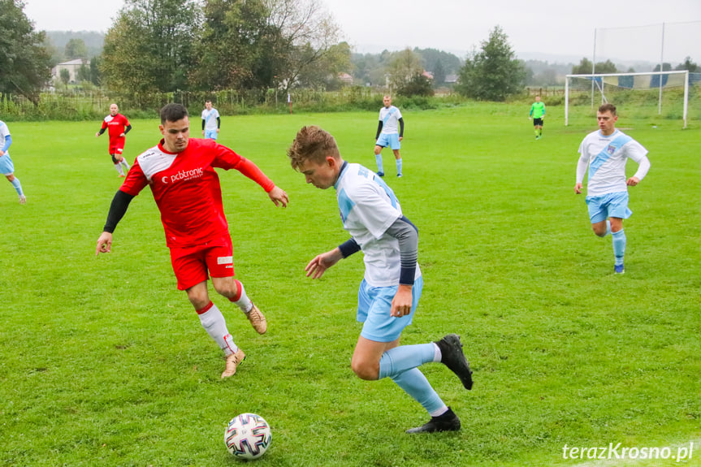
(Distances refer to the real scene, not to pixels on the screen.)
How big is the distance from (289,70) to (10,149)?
40317 mm

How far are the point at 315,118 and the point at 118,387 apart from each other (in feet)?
133

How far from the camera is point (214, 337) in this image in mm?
5422

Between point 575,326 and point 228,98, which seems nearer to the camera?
point 575,326

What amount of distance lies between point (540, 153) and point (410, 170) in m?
5.85

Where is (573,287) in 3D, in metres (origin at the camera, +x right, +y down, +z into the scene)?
(2.61, 0.64, 7.44)

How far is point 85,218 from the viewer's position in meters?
12.2

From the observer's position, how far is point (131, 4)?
61.7 metres

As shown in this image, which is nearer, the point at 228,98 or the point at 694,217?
the point at 694,217

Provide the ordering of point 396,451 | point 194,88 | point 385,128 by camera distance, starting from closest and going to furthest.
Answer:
point 396,451
point 385,128
point 194,88

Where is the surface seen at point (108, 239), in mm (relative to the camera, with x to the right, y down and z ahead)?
(-1962, 53, 5152)

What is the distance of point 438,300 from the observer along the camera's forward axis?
7.06 metres

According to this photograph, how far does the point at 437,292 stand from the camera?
7332mm

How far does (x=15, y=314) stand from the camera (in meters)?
6.85

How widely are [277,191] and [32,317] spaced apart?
3437 millimetres

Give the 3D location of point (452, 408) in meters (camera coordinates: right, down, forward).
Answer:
(0.74, 1.26, 4.60)

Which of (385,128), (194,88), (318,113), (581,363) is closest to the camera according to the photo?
(581,363)

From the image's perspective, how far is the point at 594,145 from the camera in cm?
818

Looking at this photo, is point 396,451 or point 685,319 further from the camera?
point 685,319

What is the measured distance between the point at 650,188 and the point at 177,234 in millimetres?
11992

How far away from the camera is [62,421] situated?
179 inches

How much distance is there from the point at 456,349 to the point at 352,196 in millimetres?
1323

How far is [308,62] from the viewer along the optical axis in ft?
212
